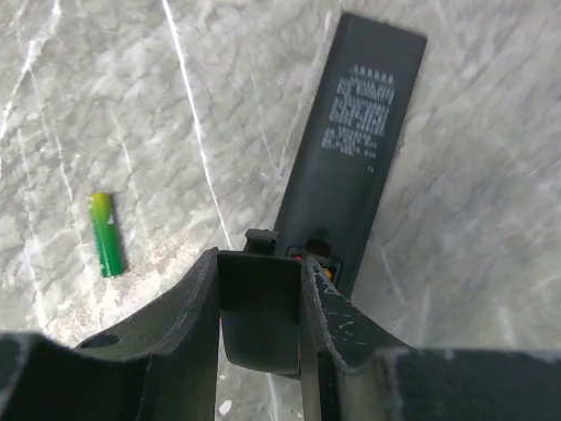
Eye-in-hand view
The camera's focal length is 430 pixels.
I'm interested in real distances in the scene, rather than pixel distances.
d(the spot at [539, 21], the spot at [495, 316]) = 0.160 m
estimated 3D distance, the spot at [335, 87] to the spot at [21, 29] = 0.174 m
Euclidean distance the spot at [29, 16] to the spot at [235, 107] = 0.124 m
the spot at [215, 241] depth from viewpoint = 0.224 m
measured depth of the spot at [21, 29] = 0.233 m
